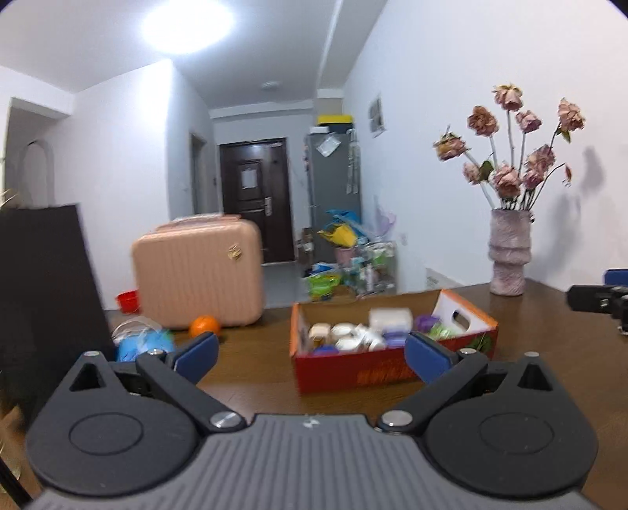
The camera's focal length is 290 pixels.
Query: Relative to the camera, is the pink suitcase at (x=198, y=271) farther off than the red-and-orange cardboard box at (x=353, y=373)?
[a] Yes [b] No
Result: [a] Yes
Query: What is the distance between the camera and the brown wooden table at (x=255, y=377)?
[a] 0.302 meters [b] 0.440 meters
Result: [b] 0.440 meters
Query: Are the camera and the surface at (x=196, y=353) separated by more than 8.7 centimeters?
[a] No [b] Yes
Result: [b] Yes
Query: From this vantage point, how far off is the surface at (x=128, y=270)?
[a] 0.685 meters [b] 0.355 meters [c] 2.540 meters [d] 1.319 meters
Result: [c] 2.540 meters
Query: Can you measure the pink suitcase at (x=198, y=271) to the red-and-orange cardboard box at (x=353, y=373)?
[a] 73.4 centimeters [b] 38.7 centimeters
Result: [b] 38.7 centimeters
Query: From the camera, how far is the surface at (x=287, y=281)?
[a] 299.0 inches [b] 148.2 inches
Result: [b] 148.2 inches
